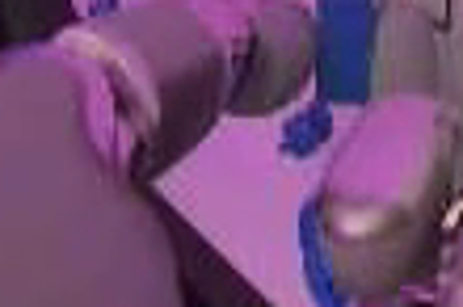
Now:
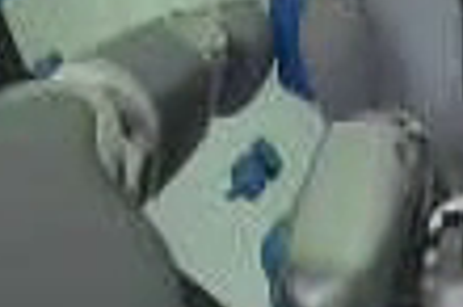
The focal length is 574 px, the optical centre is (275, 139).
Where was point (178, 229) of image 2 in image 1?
[205, 197]
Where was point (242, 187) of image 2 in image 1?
[291, 144]
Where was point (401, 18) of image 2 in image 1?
out of view
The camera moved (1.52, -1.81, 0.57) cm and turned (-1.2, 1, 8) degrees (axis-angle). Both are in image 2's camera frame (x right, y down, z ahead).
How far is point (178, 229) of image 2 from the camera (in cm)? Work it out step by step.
In image 1: (205, 197)
Lens distortion: too large to triangulate
Depth ~ 32.4 cm
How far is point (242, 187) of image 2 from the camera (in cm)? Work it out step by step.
In image 1: (291, 144)
Lens distortion: too large to triangulate
Depth ~ 20.1 cm
